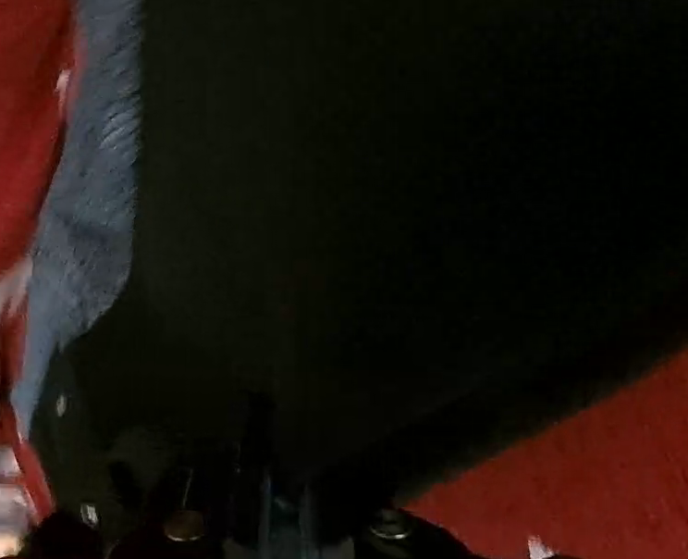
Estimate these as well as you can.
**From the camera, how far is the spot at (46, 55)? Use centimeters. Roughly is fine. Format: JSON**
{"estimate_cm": 28}

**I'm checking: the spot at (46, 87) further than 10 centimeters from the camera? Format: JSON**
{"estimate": true}

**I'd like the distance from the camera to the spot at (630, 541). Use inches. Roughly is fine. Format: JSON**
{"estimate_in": 4}

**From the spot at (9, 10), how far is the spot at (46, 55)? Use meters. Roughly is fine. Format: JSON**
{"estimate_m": 0.05}

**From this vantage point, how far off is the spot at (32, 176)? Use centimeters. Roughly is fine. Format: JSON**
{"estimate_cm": 33}

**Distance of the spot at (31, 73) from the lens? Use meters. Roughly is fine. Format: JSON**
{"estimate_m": 0.28}

